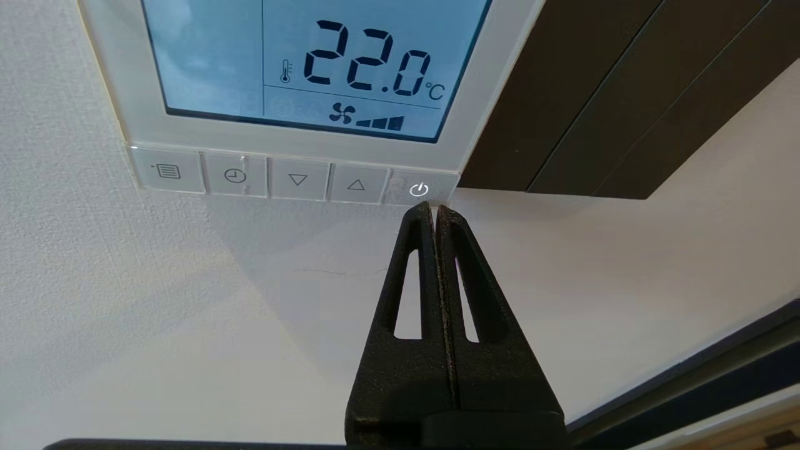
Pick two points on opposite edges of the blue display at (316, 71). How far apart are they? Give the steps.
True span ≈ 6.1 cm
Edge pixels: (158, 71), (463, 71)
Span in pixels = 463 - 158 = 305 px
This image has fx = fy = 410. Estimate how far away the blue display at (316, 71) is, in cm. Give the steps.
Depth = focal length × true span / span in pixels = 410 × 6.1 / 305 = 8.2 cm
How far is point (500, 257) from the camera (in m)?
0.186
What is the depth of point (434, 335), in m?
0.086
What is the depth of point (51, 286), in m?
0.153
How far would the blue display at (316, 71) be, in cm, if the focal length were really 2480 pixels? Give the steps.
Depth = focal length × true span / span in pixels = 2480 × 6.1 / 305 = 49.6 cm
